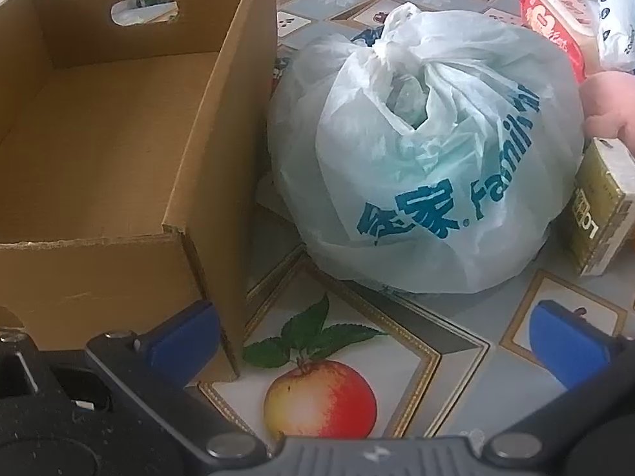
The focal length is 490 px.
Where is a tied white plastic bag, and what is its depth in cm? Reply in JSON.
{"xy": [426, 152], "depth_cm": 24.7}
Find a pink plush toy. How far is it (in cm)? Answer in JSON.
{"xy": [623, 106], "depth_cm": 33.8}
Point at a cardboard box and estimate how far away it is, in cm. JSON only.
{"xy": [612, 190], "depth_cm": 26.7}
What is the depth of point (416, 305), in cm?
28.3
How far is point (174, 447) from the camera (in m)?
0.060
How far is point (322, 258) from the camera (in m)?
0.282
